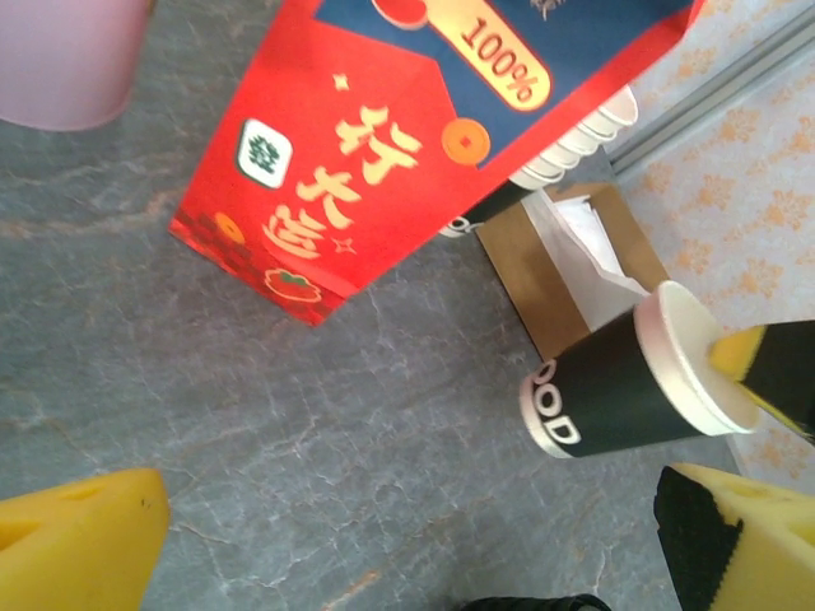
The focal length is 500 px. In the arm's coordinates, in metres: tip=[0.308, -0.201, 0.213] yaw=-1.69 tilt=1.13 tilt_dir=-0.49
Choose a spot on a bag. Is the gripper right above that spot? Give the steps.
Bag: at (377, 115)
Spot straight below the gripper: (152, 563)
Gap right in the image ≈ 0.013 m
Gap up in the image ≈ 0.158 m
Image right, in the arm's axes = (cos(yaw), sin(yaw)) = (cos(-1.69), sin(-1.69)) = (-0.119, -0.993)
Image up, in the arm's axes = (-sin(yaw), cos(yaw)) = (0.993, -0.119)
Move = gap right × image right + gap up × image up = 0.013 × (-0.119, -0.993) + 0.158 × (0.993, -0.119) = (0.155, -0.032) m
Goal = tip + move = (0.308, -0.201) + (0.155, -0.032) = (0.463, -0.233) m
Distance to move = √(0.155² + (-0.032)²) = 0.158 m
Lined up (within 0.02 m)? 0.158 ≥ 0.02, so no
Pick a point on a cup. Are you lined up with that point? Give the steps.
Cup: at (634, 385)
Spot straight below the gripper: (152, 563)
Gap right in the image ≈ 0.182 m
Gap up in the image ≈ 0.081 m
Image right, in the arm's axes = (cos(yaw), sin(yaw)) = (cos(-1.69), sin(-1.69)) = (-0.119, -0.993)
Image up, in the arm's axes = (-sin(yaw), cos(yaw)) = (0.993, -0.119)
Move = gap right × image right + gap up × image up = 0.182 × (-0.119, -0.993) + 0.081 × (0.993, -0.119) = (0.059, -0.190) m
Goal = tip + move = (0.308, -0.201) + (0.059, -0.190) = (0.367, -0.391) m
Distance to move = √(0.059² + (-0.190)²) = 0.199 m
Lined up (within 0.02 m)? 0.199 ≥ 0.02, so no
